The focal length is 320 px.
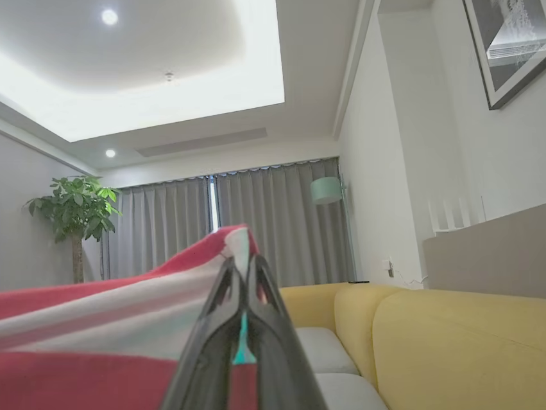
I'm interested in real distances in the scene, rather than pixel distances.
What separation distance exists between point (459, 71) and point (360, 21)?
0.757 metres

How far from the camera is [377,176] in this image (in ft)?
7.260

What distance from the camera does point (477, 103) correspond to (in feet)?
5.007

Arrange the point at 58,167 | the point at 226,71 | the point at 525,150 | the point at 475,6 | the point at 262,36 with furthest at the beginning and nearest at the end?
the point at 58,167, the point at 226,71, the point at 262,36, the point at 475,6, the point at 525,150

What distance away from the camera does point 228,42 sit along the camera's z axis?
7.600ft

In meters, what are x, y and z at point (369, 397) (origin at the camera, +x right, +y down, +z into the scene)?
(0.317, 0.626, 0.995)

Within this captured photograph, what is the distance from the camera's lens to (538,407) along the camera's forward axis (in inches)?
15.07

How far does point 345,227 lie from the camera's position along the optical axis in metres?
3.590

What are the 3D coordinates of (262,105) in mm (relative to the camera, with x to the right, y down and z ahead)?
(-105, -918, 3050)

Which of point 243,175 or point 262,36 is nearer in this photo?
point 262,36

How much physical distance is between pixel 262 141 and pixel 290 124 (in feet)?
1.487

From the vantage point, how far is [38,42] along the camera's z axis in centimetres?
208.4

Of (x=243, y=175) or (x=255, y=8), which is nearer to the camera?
(x=255, y=8)

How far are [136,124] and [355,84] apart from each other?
2086mm

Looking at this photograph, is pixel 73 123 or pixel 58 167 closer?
pixel 73 123

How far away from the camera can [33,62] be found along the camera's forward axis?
2.242m

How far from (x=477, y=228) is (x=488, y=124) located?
0.584 m

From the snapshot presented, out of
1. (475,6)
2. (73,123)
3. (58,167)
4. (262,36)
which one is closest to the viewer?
(475,6)

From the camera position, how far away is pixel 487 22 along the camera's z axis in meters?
1.360

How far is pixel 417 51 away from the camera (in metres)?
1.825

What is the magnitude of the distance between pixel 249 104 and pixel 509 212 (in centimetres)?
229.3

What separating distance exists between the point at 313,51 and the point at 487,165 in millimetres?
1518

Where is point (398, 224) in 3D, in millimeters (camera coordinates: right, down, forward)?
(700, 114, 1844)
